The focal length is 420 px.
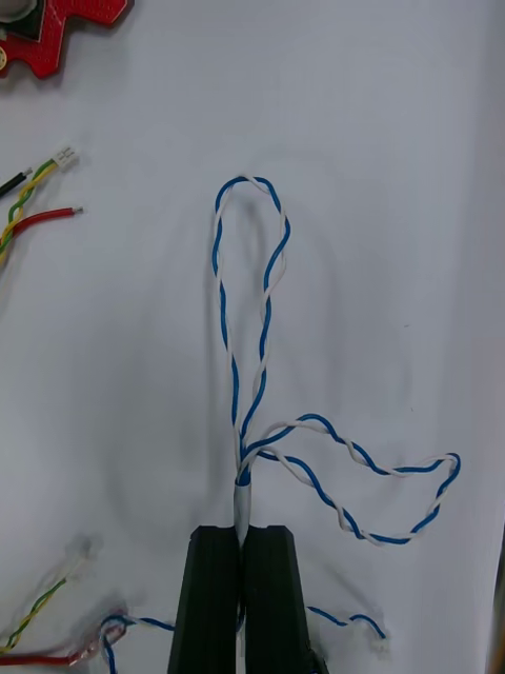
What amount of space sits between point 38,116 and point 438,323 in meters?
0.118

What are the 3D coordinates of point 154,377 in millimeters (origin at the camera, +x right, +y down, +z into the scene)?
(-25, 11, 116)

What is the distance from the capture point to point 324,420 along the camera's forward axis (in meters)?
0.118

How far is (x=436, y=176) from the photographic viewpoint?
0.351 ft

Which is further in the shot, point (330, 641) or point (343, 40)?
point (330, 641)

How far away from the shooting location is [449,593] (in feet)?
0.425

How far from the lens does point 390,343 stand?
11.4 cm

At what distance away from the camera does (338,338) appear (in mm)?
114

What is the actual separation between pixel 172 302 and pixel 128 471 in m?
0.052

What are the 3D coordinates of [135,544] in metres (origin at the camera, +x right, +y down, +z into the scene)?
(-0.033, 0.064, 0.127)

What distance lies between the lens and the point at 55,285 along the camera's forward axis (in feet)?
0.366

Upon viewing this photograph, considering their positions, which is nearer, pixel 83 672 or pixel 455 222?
pixel 455 222

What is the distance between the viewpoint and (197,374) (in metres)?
0.116

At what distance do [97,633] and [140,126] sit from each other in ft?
0.505

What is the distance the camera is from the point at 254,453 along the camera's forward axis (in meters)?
0.120

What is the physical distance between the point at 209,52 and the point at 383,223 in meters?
0.061

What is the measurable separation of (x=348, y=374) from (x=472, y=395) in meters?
0.036

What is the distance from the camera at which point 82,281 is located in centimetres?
11.1

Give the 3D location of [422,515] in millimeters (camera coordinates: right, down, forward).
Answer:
(54, 54, 124)

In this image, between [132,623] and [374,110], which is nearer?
[374,110]

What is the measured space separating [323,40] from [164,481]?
12.5cm
